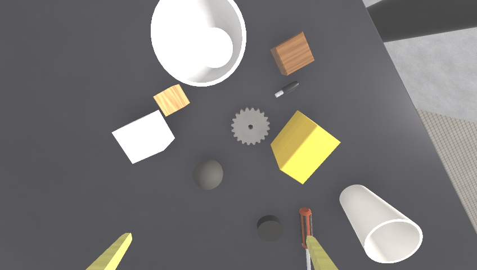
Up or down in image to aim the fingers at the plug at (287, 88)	up
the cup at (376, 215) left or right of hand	right
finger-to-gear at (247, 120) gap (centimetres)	19.8
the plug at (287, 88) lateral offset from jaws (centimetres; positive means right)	6.8
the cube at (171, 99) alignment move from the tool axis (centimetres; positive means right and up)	(-7.5, 3.0)
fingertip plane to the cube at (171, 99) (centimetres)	17.8
